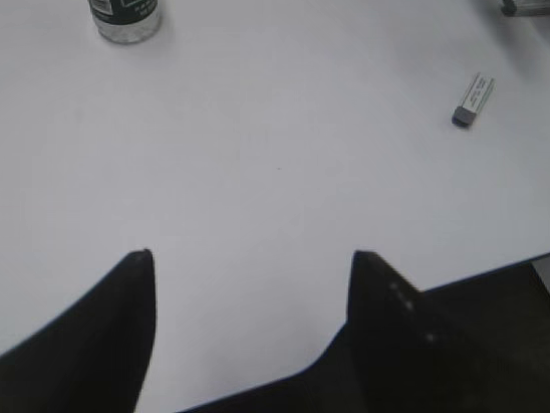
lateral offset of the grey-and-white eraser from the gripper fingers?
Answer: right 19.7 cm
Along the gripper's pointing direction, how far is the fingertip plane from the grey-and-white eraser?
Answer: 30.7 cm
